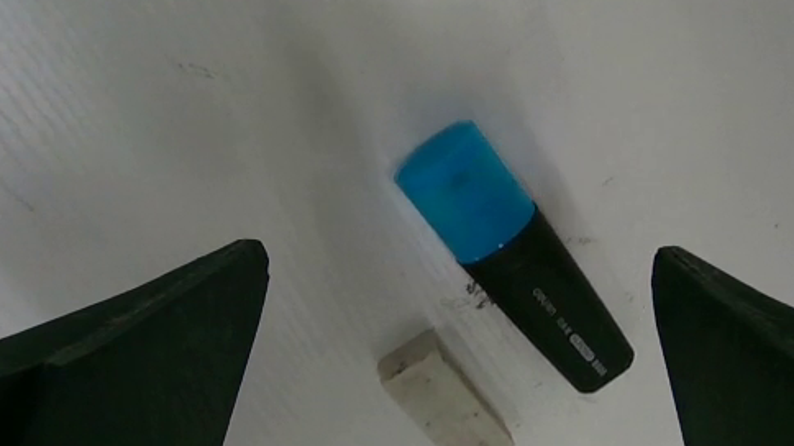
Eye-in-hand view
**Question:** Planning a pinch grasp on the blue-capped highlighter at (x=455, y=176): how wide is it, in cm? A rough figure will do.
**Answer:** About 3 centimeters, judging by the image.

